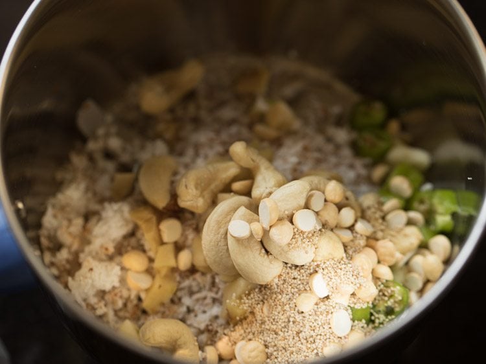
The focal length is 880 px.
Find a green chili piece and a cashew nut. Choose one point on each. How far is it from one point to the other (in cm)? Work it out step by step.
Green chili piece: pixel (391, 300), depth: about 26.6 cm
Cashew nut: pixel (221, 234), depth: about 25.9 cm
Offset across the image: about 5.5 cm
Depth offset = 26.6 - 25.9 = 0.7 cm
Total distance = sqrt(offset across the image^2 + depth offset^2) = sqrt(5.5^2 + 0.7^2) = 5.5 cm
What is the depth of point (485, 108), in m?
0.256
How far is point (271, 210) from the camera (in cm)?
25.2
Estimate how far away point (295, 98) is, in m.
0.333
